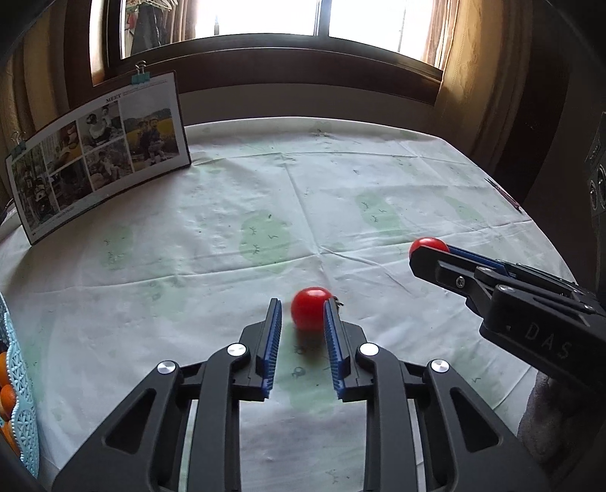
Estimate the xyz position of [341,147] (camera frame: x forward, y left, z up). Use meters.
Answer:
(0.349, -0.066, 0.164)

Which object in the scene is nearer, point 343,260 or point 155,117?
point 343,260

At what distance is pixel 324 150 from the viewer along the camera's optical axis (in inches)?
13.09

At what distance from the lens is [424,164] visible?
1.147ft

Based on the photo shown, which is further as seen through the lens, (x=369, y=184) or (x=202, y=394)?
(x=369, y=184)

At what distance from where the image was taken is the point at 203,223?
0.209 metres

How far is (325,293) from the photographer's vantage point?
0.144 meters

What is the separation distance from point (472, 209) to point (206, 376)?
1.208 feet

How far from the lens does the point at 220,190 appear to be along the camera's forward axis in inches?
9.64

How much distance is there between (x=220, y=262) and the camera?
0.180 meters

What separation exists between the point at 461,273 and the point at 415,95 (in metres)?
0.862

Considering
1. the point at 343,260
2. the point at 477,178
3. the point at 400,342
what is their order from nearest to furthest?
the point at 400,342
the point at 343,260
the point at 477,178

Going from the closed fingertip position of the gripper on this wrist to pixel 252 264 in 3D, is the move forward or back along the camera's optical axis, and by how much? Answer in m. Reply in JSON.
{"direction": "forward", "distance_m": 0.051}

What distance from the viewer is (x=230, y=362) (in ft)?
0.235

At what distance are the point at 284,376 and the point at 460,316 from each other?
14.9cm

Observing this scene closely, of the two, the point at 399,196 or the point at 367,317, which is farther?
the point at 399,196

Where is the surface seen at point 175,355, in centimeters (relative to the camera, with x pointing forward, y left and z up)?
(12.5, 8.2, -7.0)

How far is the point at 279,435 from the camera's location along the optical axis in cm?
10.0

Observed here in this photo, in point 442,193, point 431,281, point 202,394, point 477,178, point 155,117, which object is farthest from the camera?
point 477,178

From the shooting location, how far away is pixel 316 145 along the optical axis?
1.125 feet

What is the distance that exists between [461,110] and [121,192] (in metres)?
1.011

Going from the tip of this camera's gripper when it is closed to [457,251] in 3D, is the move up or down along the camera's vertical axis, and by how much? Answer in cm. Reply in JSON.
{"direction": "up", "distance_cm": 3.3}

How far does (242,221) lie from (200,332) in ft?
0.369

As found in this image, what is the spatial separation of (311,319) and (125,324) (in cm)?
13.8

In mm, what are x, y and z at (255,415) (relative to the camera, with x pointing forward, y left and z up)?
(107, 26, -96)

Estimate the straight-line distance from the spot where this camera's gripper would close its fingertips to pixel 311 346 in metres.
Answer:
0.031

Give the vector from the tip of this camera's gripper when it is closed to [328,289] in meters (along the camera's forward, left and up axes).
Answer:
(0.041, -0.021, 0.004)
